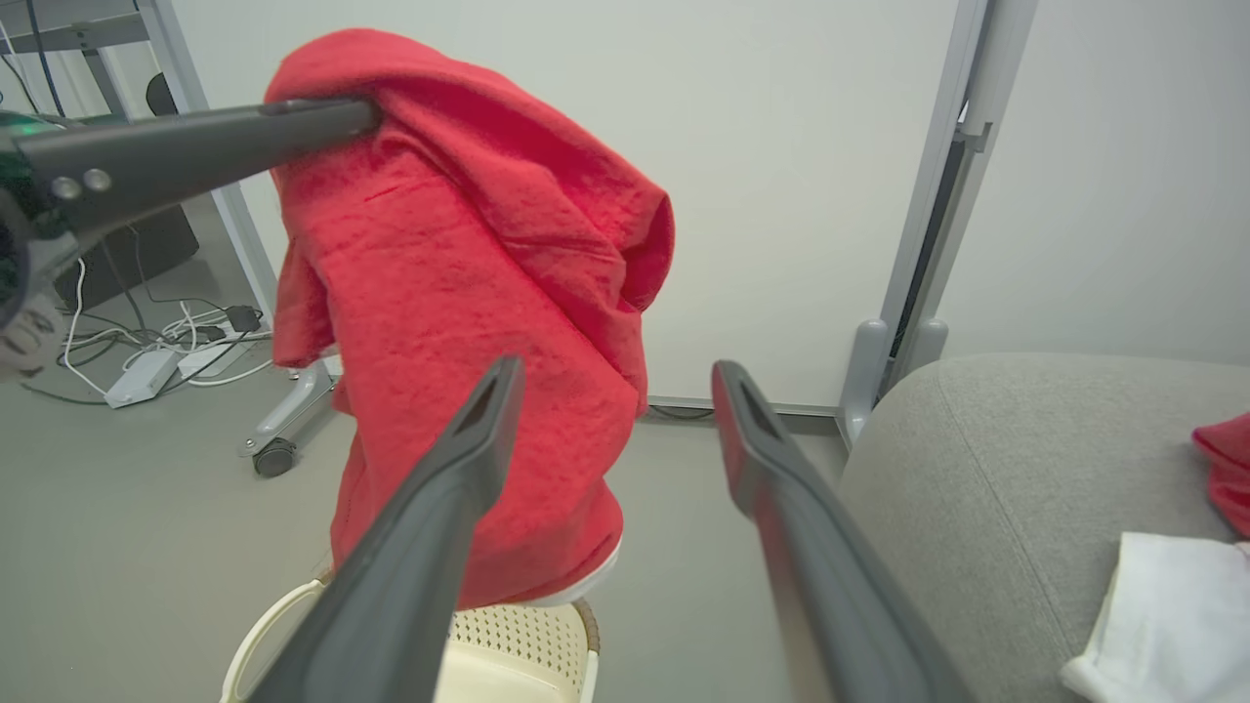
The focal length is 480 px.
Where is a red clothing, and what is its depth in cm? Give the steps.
Position in the image: (479, 230)
Edges: (275, 323), (640, 311)
Size in pixels = √((640 − 275)² + (323 − 311)²) = 365 px
Physical size ≈ 11.4 cm
Distance from the camera = focal length × physical size ÷ size in pixels = 480 × 11.4 ÷ 365 = 15.0 cm
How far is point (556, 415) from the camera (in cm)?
15.2
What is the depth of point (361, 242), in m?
0.133
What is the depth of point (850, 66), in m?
0.511
